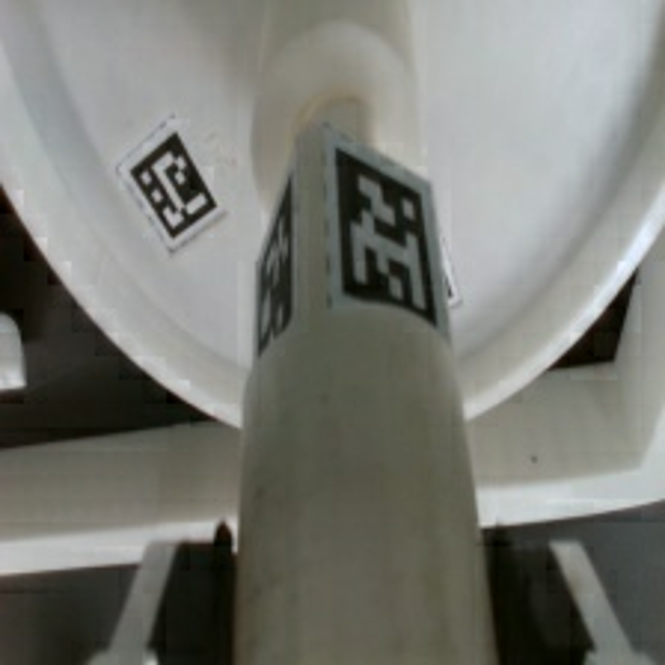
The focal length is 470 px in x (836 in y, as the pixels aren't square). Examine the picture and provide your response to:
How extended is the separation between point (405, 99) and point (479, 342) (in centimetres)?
9.4

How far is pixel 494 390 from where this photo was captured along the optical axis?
0.18 m

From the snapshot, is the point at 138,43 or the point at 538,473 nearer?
the point at 138,43

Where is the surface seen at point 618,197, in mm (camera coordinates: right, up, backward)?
(90, 23, -150)

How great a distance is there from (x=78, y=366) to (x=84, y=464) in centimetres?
3.4

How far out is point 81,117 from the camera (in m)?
0.14

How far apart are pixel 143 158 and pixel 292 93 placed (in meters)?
0.07

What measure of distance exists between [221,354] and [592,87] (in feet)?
0.47

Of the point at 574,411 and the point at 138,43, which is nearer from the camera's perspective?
the point at 138,43

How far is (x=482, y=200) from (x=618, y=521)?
16.7 cm

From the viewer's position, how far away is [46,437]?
0.23 m

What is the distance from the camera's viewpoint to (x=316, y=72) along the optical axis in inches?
4.17

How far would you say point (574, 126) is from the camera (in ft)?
0.47

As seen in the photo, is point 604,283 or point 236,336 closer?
point 604,283

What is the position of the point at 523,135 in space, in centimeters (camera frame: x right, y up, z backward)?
(5.8, 3.3, -14.5)

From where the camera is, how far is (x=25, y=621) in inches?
13.53

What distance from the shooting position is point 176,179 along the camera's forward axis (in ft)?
0.51

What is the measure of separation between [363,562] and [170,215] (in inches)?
4.85

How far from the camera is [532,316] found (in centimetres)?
17.5

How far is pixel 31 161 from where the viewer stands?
0.468 ft

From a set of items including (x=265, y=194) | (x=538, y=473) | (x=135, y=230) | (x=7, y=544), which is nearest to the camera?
(x=265, y=194)

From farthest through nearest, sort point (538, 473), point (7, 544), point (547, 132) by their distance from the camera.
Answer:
1. point (7, 544)
2. point (538, 473)
3. point (547, 132)

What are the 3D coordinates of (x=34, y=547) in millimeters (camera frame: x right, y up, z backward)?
(-141, -58, -219)
